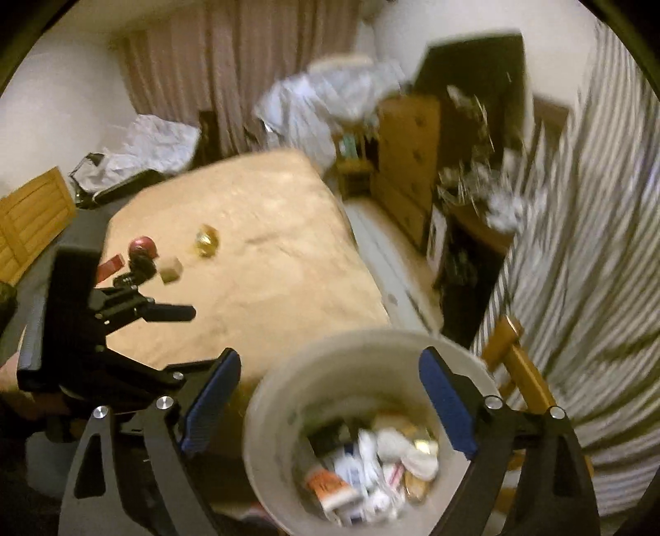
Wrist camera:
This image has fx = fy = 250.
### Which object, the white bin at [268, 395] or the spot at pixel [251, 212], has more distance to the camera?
the spot at pixel [251, 212]

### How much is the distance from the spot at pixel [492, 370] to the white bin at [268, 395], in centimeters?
33.7 cm

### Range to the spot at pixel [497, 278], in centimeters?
69.8 cm

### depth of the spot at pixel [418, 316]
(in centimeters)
111.8 cm

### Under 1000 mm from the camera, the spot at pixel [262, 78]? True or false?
false

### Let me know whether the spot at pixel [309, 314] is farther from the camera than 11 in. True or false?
true

